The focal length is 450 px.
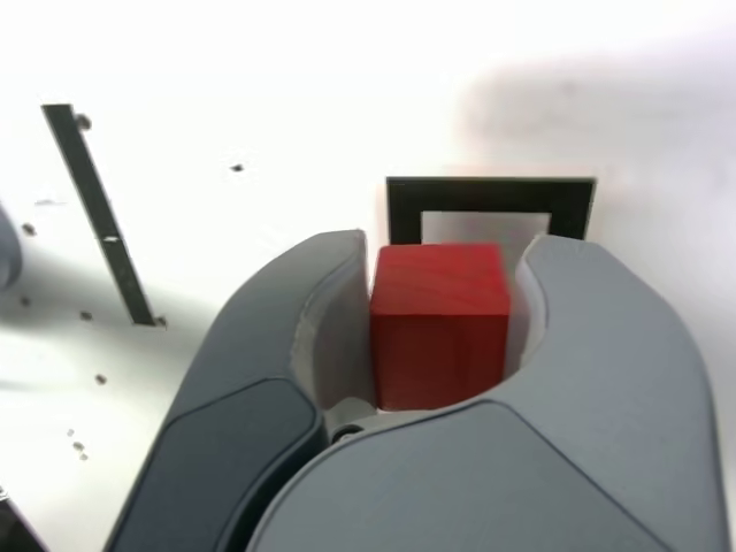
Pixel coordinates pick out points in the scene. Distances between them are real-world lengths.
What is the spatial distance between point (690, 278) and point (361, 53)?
7.46 inches

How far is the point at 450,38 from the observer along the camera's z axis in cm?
18.7

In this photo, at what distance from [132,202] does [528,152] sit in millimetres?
221

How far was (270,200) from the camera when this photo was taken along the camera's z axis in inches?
9.62

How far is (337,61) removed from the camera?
0.201 metres

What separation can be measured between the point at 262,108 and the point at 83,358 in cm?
26.4

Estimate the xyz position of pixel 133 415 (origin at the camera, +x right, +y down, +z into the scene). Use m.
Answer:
(-0.196, 0.119, 0.380)

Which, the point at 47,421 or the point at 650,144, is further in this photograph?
the point at 47,421

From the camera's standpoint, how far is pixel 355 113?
21.1 cm

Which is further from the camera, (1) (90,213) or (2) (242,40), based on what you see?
(1) (90,213)

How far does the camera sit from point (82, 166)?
0.259 meters

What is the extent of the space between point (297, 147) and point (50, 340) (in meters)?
0.274

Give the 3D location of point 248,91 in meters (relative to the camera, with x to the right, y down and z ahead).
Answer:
(-0.056, -0.090, 0.216)

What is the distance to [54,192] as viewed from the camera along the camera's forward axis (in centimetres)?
27.4

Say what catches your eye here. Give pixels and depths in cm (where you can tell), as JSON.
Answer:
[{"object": "black strip", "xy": [98, 228], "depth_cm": 28.1}, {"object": "red cube", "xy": [439, 323]}]

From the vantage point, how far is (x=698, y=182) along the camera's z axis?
0.637 feet

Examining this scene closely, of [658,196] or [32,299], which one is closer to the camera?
[658,196]

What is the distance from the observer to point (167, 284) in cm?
29.3
